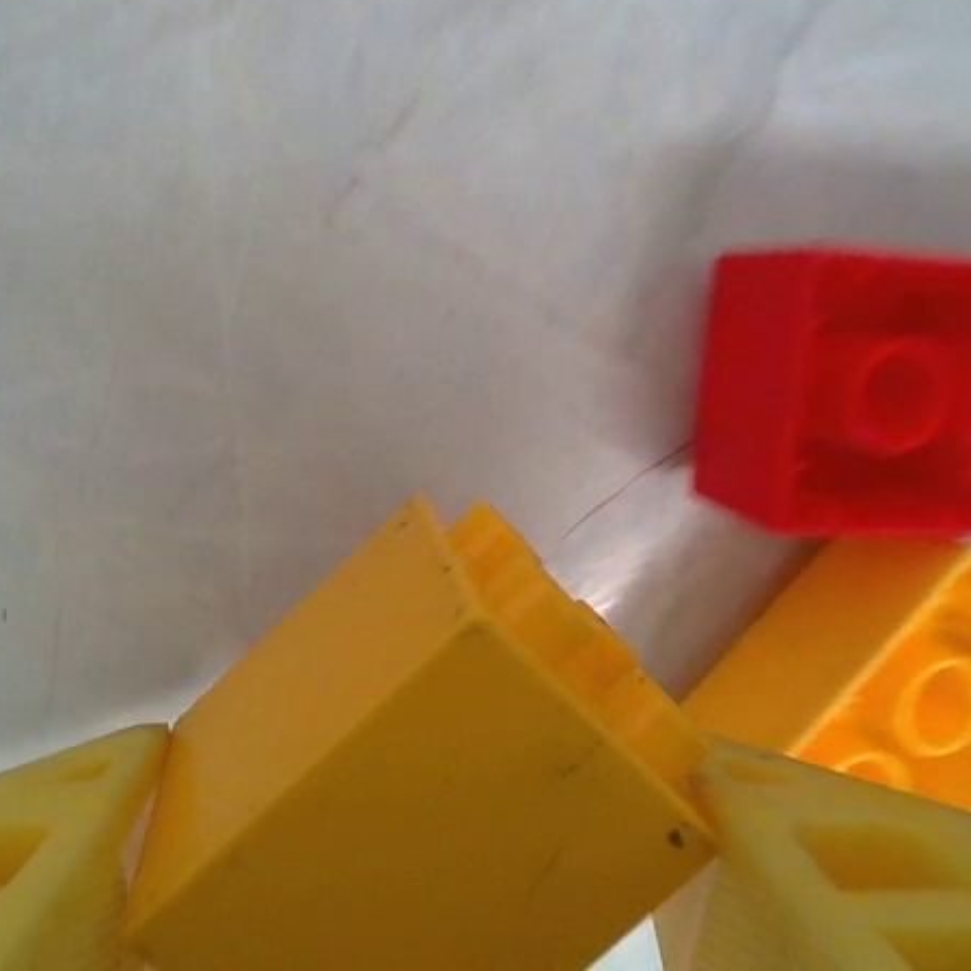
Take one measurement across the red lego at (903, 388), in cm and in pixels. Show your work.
True size: about 3.2 cm
Edge pixels: (903, 255), (903, 531)
Apparent size = 531 - 255 = 276 px
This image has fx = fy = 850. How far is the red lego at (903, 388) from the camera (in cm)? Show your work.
Depth = focal length * true size / apparent size = 850 * 3.2 / 276 = 9.9 cm
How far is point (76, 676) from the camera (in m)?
0.104
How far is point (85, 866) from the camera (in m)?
0.065
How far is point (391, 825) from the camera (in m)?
0.065
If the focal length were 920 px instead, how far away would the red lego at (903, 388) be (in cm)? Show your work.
Depth = focal length * true size / apparent size = 920 * 3.2 / 276 = 10.7 cm
